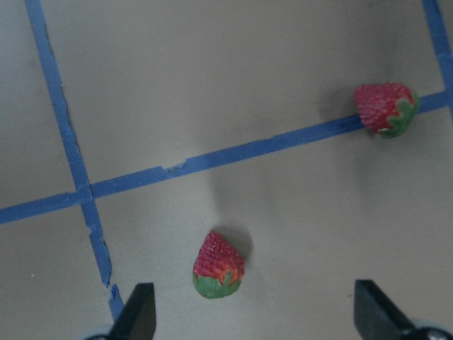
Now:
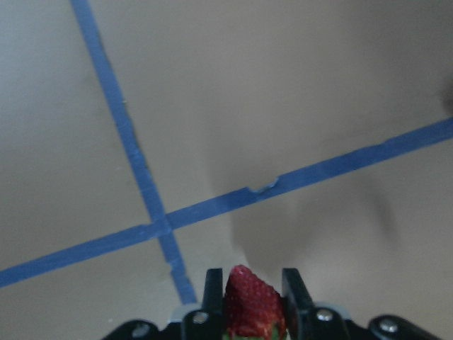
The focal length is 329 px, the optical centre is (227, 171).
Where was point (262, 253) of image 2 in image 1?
[169, 222]
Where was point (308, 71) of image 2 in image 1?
[217, 75]
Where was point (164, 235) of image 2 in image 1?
[86, 202]
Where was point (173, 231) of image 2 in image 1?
[95, 199]
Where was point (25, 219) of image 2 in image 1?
out of view
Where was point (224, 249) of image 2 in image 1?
[137, 218]
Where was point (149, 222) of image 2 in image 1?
[74, 190]
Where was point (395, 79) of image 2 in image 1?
[283, 88]
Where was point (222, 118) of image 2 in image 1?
[144, 107]
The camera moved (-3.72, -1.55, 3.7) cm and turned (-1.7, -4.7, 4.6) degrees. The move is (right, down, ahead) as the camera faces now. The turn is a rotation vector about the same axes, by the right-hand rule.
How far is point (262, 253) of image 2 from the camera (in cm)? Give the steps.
Same point in image 1: (169, 222)
Lens distortion: small
With the camera's turn undone = (169, 222) rotated by (1.7, 4.7, -4.6) degrees = (200, 215)
Parallax in x = 200 − 262 = -62 px
Pixels from centre = 200 − 227 = -27 px
Depth = (focal length × move right − pixels from centre × move ahead) / parallax = (329 × (-3.72) − (-27) × 3.7) / (-62) = (-1223.88 − (-99.9)) / (-62) = -1123.98 / (-62) = 18.1 cm
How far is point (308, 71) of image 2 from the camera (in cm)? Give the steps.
Same point in image 1: (217, 75)
Lens distortion: small
With the camera's turn undone = (217, 75) rotated by (1.7, 4.7, -4.6) degrees = (236, 64)
Parallax in x = 236 − 308 = -72 px
Pixels from centre = 236 − 227 = 9 px
Depth = (focal length × move right − pixels from centre × move ahead) / parallax = (329 × (-3.72) − 9 × 3.7) / (-72) = (-1223.88 − 33.3) / (-72) = -1257.18 / (-72) = 17.5 cm
